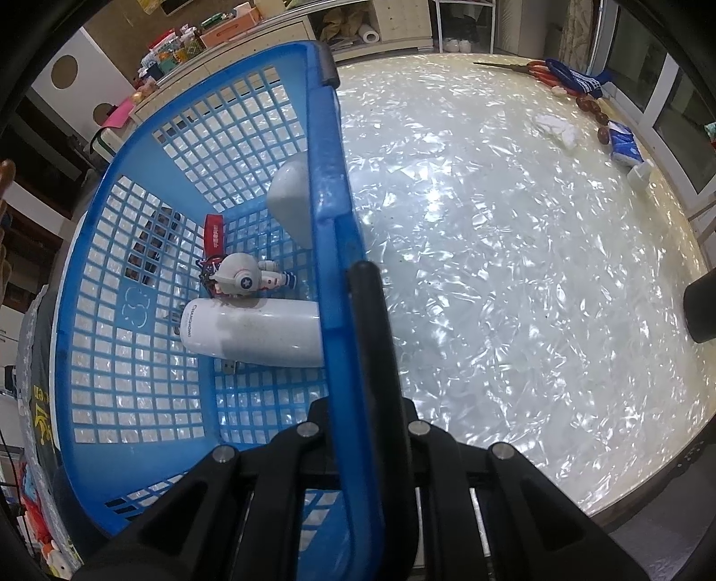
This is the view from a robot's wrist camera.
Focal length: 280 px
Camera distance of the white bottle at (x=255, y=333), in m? 0.168 m.
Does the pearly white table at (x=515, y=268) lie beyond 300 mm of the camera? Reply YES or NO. NO.
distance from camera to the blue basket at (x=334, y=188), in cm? 6.7 cm.
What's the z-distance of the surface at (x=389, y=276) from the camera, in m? 0.217 m.
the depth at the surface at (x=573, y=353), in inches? 6.6 in.
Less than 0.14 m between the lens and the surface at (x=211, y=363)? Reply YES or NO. NO.
